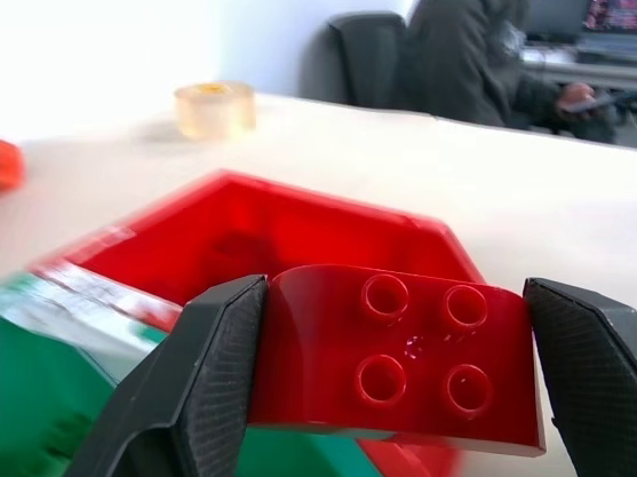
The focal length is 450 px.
the red block at (399,355) physical width - 3.1 centimeters
real distance the red block at (399,355) to the person at (480,58) - 94.4 centimeters
the red block at (399,355) maximum length - 5.5 centimeters
the red block at (399,355) depth value - 8.5 centimeters
the person at (480,58) depth - 89.4 centimeters
